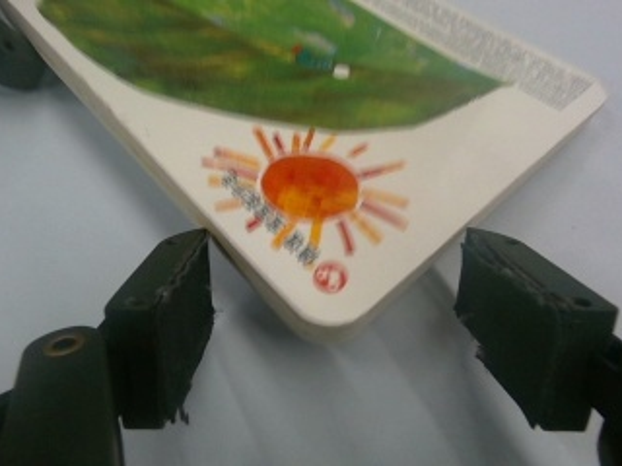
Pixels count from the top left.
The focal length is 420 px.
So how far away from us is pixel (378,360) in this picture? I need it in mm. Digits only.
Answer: 104
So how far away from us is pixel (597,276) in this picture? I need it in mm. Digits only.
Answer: 113
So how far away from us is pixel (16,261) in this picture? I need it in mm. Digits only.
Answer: 124
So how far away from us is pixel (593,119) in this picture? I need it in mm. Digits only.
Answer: 142
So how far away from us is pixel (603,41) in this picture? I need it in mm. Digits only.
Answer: 164
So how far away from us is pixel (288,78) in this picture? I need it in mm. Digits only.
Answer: 120
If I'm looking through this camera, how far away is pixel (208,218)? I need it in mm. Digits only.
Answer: 92
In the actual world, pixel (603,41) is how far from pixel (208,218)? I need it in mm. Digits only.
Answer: 168
